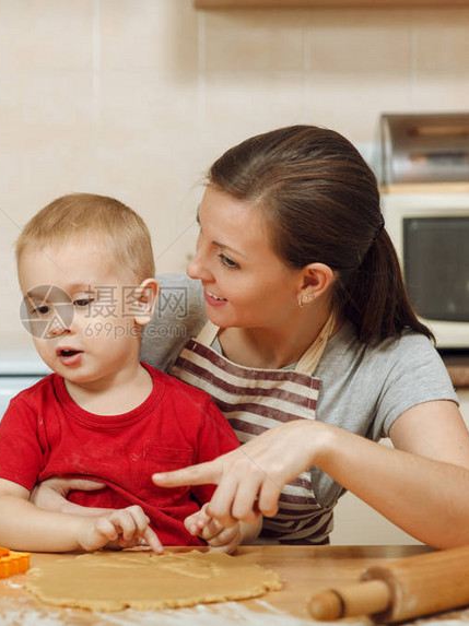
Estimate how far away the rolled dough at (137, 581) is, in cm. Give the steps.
Edges: (24, 582), (279, 579)
Physical size ≈ 21.1 cm
Size in the image = sqrt((279 - 24)^2 + (582 - 579)^2) = 255 px
Focal length ≈ 890 px
Depth = focal length * physical size / size in the image = 890 * 21.1 / 255 = 73.6 cm
